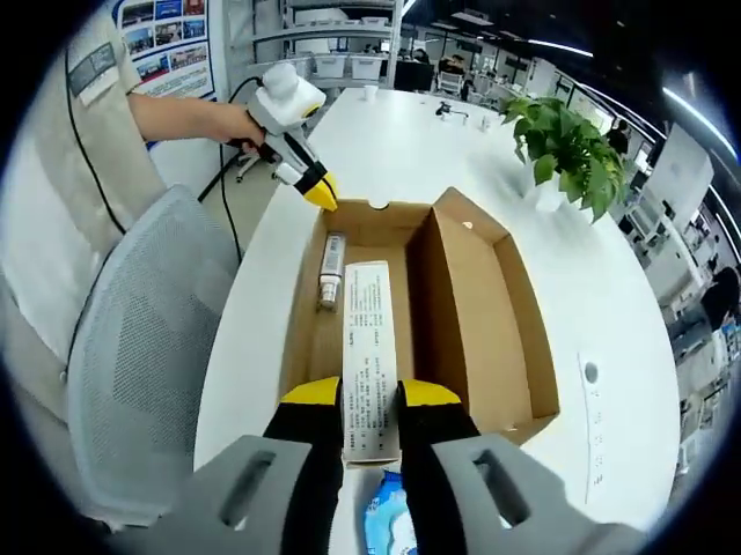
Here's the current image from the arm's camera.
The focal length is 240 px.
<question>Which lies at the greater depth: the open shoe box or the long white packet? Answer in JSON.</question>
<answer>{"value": "open shoe box"}</answer>
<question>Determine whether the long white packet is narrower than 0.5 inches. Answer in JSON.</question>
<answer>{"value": false}</answer>
